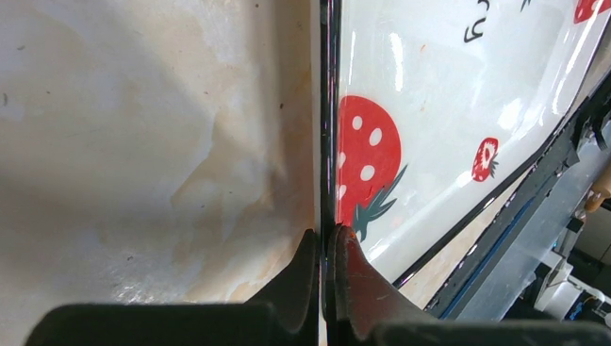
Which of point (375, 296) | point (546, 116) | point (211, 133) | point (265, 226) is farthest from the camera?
point (546, 116)

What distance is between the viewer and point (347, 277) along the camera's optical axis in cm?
9.8

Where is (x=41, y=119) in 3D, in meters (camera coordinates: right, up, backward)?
(-0.050, 0.010, -0.081)

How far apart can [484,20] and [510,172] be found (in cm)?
17.7

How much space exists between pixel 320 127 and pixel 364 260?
0.043m

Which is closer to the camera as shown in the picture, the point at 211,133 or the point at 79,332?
the point at 79,332

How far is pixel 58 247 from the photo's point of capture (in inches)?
3.77

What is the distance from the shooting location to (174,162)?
10.6cm

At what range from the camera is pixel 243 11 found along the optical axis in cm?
9.9

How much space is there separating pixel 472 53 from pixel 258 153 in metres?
0.116

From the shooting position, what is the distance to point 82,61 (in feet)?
0.265

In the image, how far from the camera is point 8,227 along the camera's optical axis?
0.283 feet

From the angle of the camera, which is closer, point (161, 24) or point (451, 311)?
point (161, 24)

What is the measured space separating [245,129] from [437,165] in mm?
130

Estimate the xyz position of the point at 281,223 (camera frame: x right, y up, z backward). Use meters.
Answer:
(-0.009, -0.019, -0.149)

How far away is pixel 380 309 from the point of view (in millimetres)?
79

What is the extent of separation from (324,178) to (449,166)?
0.401 ft

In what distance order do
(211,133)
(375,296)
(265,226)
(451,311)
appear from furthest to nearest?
(451,311), (265,226), (211,133), (375,296)

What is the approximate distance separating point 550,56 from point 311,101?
203mm

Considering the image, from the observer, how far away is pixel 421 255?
265 millimetres

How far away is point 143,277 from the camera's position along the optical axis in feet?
0.384

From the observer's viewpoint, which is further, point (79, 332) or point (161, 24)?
point (161, 24)

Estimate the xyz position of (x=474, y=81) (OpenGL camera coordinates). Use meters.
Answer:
(0.083, 0.045, -0.196)
